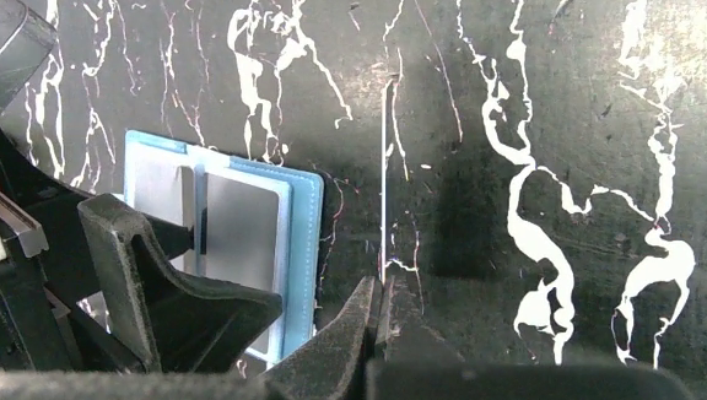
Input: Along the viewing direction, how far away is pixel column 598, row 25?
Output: Estimated at 17.3 cm.
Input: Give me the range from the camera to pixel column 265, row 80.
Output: The camera is 27.0 cm from pixel column 265, row 80.
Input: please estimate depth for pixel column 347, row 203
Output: Roughly 24.6 cm from the viewpoint.
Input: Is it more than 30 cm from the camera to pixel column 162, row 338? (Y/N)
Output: N.
